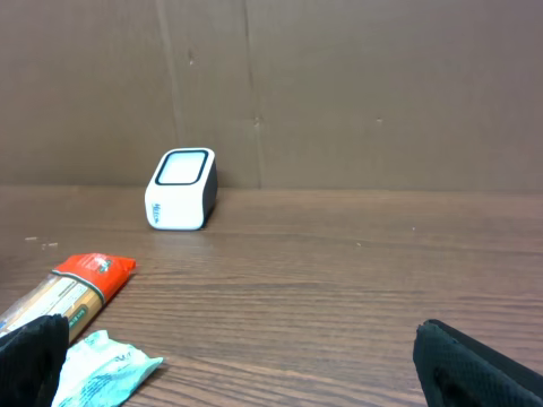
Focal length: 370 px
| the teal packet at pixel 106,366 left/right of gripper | Left. |
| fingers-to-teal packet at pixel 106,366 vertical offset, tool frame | Down by 17 cm. |
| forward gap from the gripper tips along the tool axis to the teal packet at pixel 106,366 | 14 cm. |
